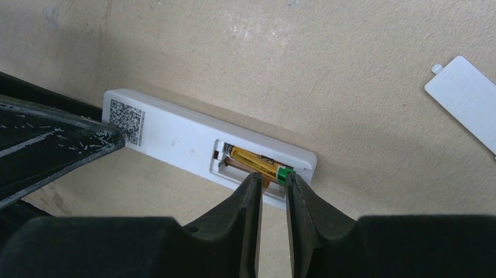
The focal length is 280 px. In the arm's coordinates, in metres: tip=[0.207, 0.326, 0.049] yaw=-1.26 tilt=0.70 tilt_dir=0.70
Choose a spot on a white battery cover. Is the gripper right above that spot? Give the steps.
White battery cover: at (486, 110)
Spot straight below the gripper: (283, 167)
Gap right in the image ~ 0.105 m
Gap up in the image ~ 0.036 m
Image right, in the arm's axes = (cos(yaw), sin(yaw)) = (cos(-1.26), sin(-1.26)) = (0.306, -0.952)
Image up, in the arm's axes = (-sin(yaw), cos(yaw)) = (0.952, 0.306)
Move = gap right * image right + gap up * image up = 0.105 * (0.306, -0.952) + 0.036 * (0.952, 0.306) = (0.066, -0.089) m
Target = tip + move = (0.207, 0.326) + (0.066, -0.089) = (0.273, 0.237) m
Length of the move = sqrt(0.066**2 + (-0.089)**2) = 0.111 m
Lined up (within 0.02 m)? 0.111 >= 0.02, so no
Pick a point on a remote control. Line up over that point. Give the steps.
Remote control: at (174, 137)
Spot straight below the gripper: (283, 167)
Gap right in the image ~ -0.071 m
Gap up in the image ~ 0.014 m
Image right, in the arm's axes = (cos(yaw), sin(yaw)) = (cos(-1.26), sin(-1.26)) = (0.306, -0.952)
Image up, in the arm's axes = (-sin(yaw), cos(yaw)) = (0.952, 0.306)
Move = gap right * image right + gap up * image up = -0.071 * (0.306, -0.952) + 0.014 * (0.952, 0.306) = (-0.008, 0.072) m
Target = tip + move = (0.207, 0.326) + (-0.008, 0.072) = (0.199, 0.398) m
Length of the move = sqrt((-0.008)**2 + 0.072**2) = 0.072 m
Lined up before the move (within 0.02 m)? 0.072 >= 0.02, so no
